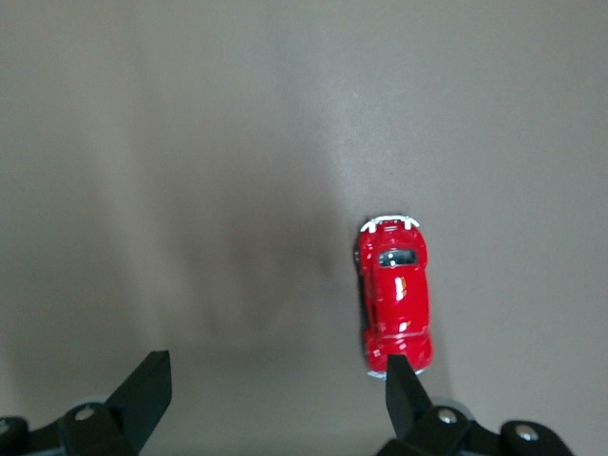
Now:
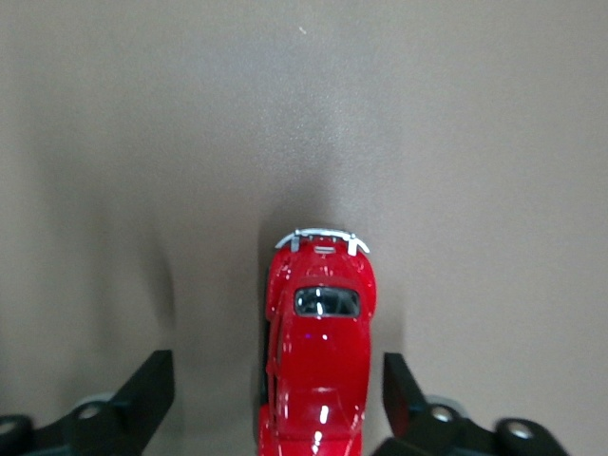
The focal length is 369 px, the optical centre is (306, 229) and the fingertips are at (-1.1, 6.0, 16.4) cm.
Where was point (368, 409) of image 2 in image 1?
[432, 323]
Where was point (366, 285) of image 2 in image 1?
[419, 246]
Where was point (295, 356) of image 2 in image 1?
[382, 293]
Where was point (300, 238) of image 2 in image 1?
[374, 224]
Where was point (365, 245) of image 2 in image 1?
[415, 221]
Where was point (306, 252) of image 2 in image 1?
[379, 231]
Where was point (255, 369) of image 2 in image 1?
[358, 307]
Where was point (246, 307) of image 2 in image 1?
[347, 268]
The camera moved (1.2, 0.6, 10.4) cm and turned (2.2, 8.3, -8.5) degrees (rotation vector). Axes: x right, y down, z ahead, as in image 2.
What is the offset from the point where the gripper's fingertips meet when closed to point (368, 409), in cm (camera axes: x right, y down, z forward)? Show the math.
Match in image 1: (432, 323)
Lens distortion: small
Without the rotation = (432, 323) rotated by (-2.2, -8.3, 8.5) degrees = (360, 348)
Shift in y = 348 − 409 = -61 px
Pixels from centre = 348 − 229 = 119 px
Depth = (focal length × move down − pixels from centre × move ahead) ÷ shift = (369 × 0.6 − 119 × 10.4) ÷ (-61) = (221.4 − 1237.6) ÷ (-61) = -1016.2 ÷ (-61) = 16.7 cm
Right of the camera = (x − centre x) × depth ÷ focal length = (368 − 306) × 16.7 ÷ 369 = 2.8 cm
Down from the camera = (y − centre y) × depth ÷ focal length = (409 − 229) × 16.7 ÷ 369 = 8.1 cm
Offset = (right, down, depth) − fingertips = (2.8, 8.1, 16.7) − (-1.1, 6.0, 16.4) = (3.9, 2.1, 0.3) cm
Is that point where the fingertips would close? no
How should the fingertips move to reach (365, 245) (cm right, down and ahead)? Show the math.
Match in image 1: (415, 221)
Lens distortion: small
Without the rotation = (415, 221) rotated by (-2.2, -8.3, 8.5) degrees = (358, 247)
Shift in x = 358 − 365 = -7 px, too small to triangulate
Estimated depth ≈ 15.3 cm
Right of the camera = (x − centre x) × depth ÷ focal length = (365 − 306) × 15.3 ÷ 369 = 2.4 cm
Down from the camera = (y − centre y) × depth ÷ focal length = (245 − 229) × 15.3 ÷ 369 = 0.7 cm
Offset = (right, down, depth) − fingertips = (2.4, 0.7, 15.3) − (-1.1, 6.0, 16.4) = (3.5, -5.3, -1.1) cm
Is that point where the fingertips would close? no
